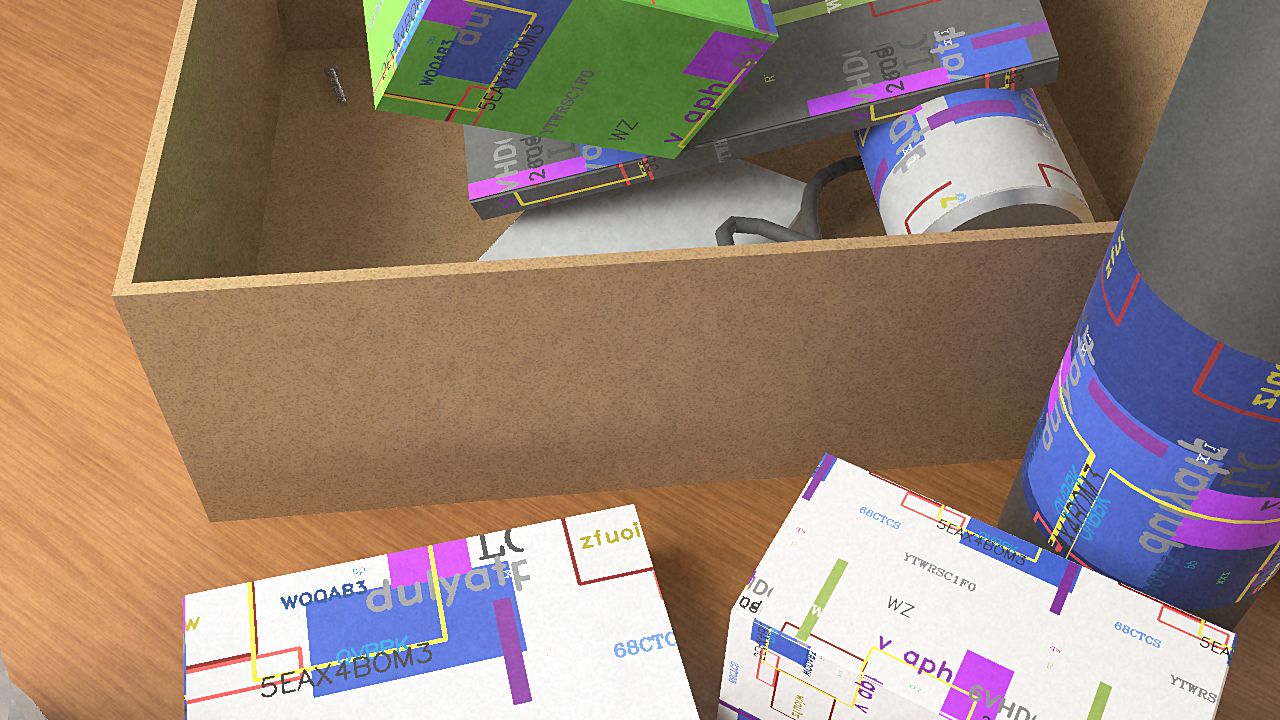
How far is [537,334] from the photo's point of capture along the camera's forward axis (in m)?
0.405

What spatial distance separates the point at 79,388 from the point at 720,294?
276mm

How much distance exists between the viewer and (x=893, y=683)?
0.342 m

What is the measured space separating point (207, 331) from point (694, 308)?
6.04 inches

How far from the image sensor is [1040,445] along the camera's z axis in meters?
0.410

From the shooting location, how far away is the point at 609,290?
393 millimetres

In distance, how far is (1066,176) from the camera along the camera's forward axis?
1.521 feet

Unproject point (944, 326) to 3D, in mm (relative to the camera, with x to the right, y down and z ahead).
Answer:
(103, -11, 423)

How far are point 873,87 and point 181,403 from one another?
0.280m

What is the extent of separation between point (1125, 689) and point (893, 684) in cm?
6.4

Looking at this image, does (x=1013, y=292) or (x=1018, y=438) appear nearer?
(x=1013, y=292)

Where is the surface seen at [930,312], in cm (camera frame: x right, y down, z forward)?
(9.7, -1.6, 41.7)

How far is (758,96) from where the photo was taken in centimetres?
49.5

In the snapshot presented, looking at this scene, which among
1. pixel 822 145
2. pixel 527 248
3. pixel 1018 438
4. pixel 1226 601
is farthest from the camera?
pixel 822 145

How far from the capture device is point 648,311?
15.82 inches

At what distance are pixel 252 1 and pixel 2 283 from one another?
0.169m

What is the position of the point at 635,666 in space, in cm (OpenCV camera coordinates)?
(-0.1, 9.8, 39.6)

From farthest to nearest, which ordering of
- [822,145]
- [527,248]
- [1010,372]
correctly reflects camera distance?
[822,145]
[527,248]
[1010,372]

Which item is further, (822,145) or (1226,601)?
(822,145)

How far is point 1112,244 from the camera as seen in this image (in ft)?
1.168

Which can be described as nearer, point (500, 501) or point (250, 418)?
point (250, 418)

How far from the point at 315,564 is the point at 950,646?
228mm

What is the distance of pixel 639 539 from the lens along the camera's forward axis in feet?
1.404
